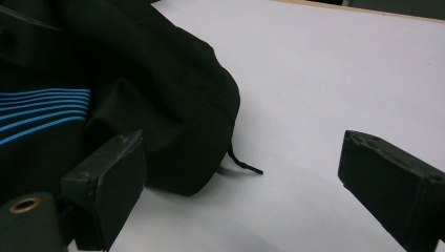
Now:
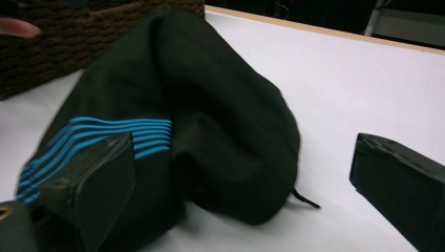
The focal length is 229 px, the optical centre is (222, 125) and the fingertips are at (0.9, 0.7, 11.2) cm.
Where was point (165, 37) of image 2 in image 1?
out of view
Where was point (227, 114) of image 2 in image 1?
[144, 76]
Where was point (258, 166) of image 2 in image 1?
[180, 132]
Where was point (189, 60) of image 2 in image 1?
[98, 16]
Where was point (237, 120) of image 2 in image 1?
[155, 81]
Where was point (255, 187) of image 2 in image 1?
[178, 154]
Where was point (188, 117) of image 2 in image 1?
[108, 84]
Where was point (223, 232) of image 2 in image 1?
[155, 206]
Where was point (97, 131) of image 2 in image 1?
out of view
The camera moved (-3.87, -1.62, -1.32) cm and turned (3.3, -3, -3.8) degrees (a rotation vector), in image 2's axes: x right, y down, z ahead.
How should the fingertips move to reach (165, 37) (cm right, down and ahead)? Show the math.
Same point in image 1: out of view, so can't triangulate
Depth by eye ≈ 16.0 cm
Right of the camera = (x − centre x) × depth / focal length = (165 − 222) × 16.0 / 229 = -4.0 cm
Down from the camera = (y − centre y) × depth / focal length = (37 − 125) × 16.0 / 229 = -6.1 cm
From the fingertips = (right, down, depth) − fingertips = (-4.0, -6.1, 16.0) − (0.9, 0.7, 11.2) = (-4.9, -6.8, 4.8) cm
Between the fingers? no
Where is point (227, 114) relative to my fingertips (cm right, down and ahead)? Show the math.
Same point in image 1: (144, 76)
Lens distortion: small
With the camera's turn undone = (144, 76) rotated by (-3.3, 3, 3.8) degrees = (161, 86)
Parallax in x = 161 − 227 = -66 px
Pixels from centre = 161 − 222 = -61 px
Depth = (focal length × move right − pixels from centre × move ahead) / parallax = (229 × (-3.87) − (-61) × (-1.32)) / (-66) = (-886.23 − 80.52) / (-66) = -966.75 / (-66) = 14.6 cm
Right of the camera = (x − centre x) × depth / focal length = (227 − 222) × 14.6 / 229 = 0.3 cm
Down from the camera = (y − centre y) × depth / focal length = (114 − 125) × 14.6 / 229 = -0.7 cm
From the fingertips = (right, down, depth) − fingertips = (0.3, -0.7, 14.6) − (0.9, 0.7, 11.2) = (-0.6, -1.4, 3.4) cm
Between the fingers? no
